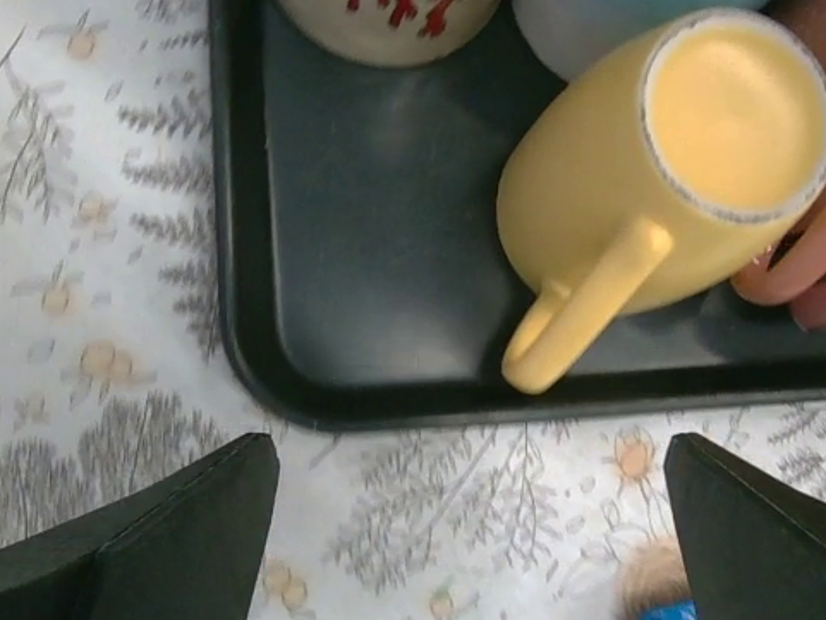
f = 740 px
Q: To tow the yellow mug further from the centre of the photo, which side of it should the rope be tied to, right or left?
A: right
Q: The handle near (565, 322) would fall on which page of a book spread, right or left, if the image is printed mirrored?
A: left
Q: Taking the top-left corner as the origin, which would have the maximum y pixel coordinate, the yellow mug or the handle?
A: the handle
